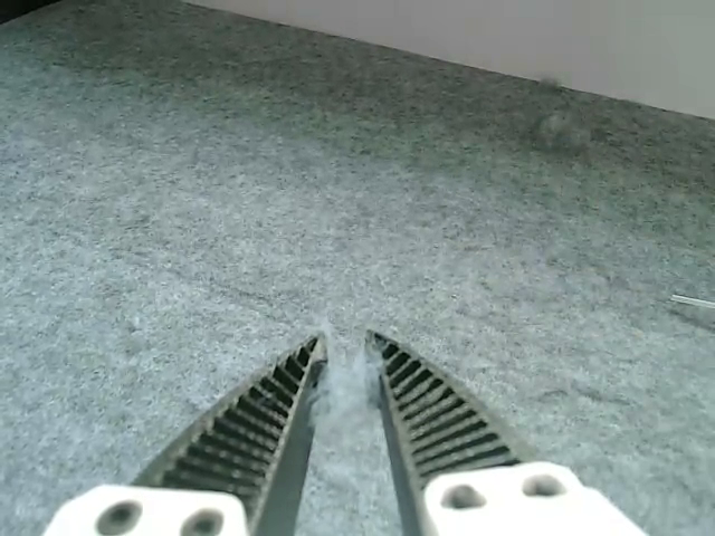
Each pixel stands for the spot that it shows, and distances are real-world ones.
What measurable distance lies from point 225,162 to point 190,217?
54 millimetres

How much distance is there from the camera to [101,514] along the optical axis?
0.069 m

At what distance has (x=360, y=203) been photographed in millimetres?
302

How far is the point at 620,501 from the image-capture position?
0.631 ft

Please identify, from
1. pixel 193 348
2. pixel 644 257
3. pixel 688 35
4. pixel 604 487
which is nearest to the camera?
pixel 604 487

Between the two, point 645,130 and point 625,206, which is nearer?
point 625,206

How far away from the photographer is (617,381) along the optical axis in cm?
22.8

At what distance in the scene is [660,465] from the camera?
0.203 metres

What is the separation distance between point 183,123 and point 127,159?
0.165ft

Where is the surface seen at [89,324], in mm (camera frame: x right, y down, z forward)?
(-123, 25, 233)

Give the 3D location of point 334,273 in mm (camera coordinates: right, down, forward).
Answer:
(-12, 2, 263)

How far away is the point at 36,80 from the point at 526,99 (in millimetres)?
373

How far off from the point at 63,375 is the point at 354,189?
18.2 centimetres

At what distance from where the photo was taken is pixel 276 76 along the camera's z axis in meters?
0.402

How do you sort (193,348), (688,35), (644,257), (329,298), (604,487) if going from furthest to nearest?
(688,35) > (644,257) > (329,298) > (193,348) > (604,487)

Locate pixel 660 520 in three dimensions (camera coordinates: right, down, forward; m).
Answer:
(0.113, 0.094, 0.188)

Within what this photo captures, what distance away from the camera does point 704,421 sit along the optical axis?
0.712ft

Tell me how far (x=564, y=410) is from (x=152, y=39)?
16.77 inches

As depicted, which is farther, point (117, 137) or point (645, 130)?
point (645, 130)

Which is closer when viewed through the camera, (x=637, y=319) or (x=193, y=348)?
(x=193, y=348)

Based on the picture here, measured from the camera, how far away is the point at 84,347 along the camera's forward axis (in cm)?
22.5

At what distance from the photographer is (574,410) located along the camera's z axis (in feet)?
0.713

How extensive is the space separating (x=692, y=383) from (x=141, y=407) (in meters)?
0.242
